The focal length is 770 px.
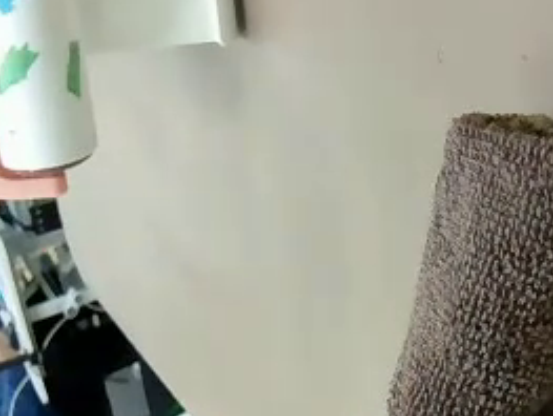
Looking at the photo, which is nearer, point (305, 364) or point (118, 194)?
point (305, 364)

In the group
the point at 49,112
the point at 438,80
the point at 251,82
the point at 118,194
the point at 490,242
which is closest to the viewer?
the point at 490,242

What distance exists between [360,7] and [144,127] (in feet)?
0.860

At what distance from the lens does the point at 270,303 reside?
0.403 m

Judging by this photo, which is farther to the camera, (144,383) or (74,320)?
(144,383)

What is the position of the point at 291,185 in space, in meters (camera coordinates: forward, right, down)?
(0.345, 0.007, -0.010)

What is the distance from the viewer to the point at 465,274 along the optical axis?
11.9 centimetres

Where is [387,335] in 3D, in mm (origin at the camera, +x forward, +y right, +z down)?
(310, 46, 52)

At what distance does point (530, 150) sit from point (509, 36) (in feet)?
0.348

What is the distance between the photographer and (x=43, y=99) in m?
0.288

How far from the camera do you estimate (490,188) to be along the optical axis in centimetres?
11.6

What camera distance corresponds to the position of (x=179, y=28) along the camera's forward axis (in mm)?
338

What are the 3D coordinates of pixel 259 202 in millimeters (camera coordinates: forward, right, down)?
(377, -8, -3)

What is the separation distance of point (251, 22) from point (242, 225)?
0.118 meters

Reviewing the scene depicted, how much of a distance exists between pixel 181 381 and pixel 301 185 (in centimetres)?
32.0

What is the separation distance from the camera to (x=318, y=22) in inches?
11.35

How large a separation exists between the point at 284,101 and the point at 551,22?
153 millimetres

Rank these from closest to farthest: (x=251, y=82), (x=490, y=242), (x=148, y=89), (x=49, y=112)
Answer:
(x=490, y=242)
(x=49, y=112)
(x=251, y=82)
(x=148, y=89)

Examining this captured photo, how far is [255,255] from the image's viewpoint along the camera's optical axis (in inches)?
15.85

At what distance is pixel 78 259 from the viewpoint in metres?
0.808

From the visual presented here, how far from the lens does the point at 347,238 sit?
315 mm

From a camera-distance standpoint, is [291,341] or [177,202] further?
[177,202]

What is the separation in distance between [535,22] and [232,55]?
0.184 m
